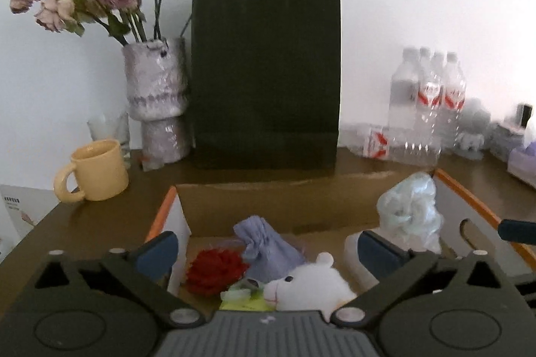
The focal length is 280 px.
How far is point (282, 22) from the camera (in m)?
0.423
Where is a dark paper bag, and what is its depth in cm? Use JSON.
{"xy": [265, 83], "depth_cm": 46.1}
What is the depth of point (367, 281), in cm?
23.2
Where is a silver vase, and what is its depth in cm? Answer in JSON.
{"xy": [156, 64], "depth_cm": 45.2}
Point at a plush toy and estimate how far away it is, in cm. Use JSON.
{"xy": [313, 286], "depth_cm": 18.4}
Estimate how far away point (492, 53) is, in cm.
48.9
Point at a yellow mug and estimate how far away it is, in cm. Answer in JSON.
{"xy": [97, 165], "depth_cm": 39.0}
